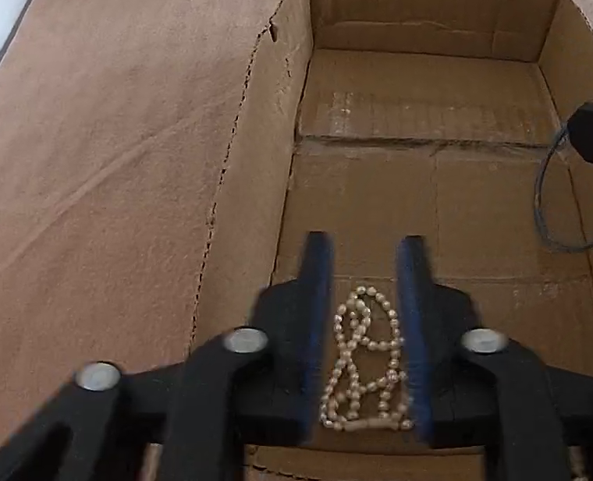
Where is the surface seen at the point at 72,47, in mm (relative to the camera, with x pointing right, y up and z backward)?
(-183, 141, -331)

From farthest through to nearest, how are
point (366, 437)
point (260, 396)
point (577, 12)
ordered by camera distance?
point (577, 12), point (366, 437), point (260, 396)

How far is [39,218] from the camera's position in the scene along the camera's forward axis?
25.3 cm

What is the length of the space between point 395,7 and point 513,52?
0.278ft

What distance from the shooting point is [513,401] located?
70 mm

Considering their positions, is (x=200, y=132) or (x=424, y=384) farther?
(x=200, y=132)

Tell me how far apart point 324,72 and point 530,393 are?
0.813 feet

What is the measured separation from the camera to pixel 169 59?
0.31 m

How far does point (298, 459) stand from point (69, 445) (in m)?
0.12

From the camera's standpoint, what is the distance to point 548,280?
0.671 ft

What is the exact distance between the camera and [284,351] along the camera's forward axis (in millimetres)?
81

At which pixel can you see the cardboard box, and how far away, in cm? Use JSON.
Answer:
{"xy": [250, 104], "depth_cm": 20.6}

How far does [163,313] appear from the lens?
22.2cm

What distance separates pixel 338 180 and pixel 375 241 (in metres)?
0.04

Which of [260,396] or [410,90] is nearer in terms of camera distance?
[260,396]

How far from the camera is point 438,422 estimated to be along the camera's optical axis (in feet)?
0.24

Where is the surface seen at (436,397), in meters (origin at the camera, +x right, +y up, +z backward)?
(0.023, -0.028, -0.078)

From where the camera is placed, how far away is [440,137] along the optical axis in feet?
0.82

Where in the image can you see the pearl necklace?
[367, 365]
